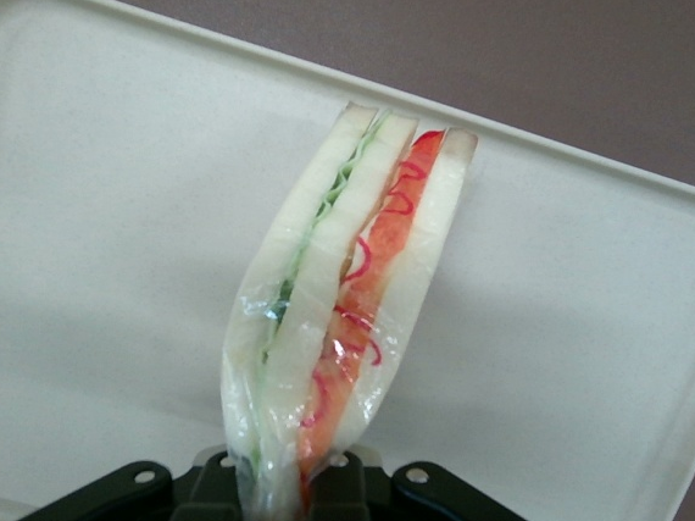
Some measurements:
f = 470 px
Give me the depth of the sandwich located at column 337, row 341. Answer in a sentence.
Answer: The depth is 0.123 m.
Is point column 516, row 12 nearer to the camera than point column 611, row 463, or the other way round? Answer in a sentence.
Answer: Point column 516, row 12 is in front.
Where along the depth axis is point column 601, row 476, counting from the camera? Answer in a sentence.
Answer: Its depth is about 0.241 m.
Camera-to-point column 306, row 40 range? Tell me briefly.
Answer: Approximately 0.206 m.
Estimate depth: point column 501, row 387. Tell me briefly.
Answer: 0.232 m from the camera.
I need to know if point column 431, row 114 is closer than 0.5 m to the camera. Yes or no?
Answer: yes
